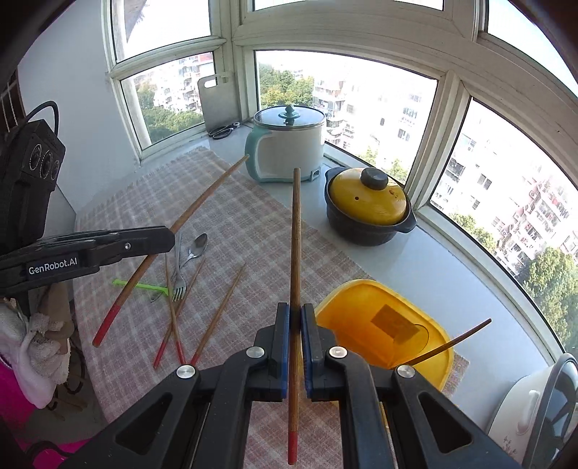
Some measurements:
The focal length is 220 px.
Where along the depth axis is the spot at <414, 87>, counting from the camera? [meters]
Approximately 0.308 m
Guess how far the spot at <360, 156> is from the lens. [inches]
Approximately 21.5 in
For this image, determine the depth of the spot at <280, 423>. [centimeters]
Approximately 23.2 cm
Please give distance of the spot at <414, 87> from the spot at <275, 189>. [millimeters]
Approximately 399 mm
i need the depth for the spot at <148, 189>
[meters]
Approximately 0.527 m
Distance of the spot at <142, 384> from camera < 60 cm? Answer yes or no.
Yes
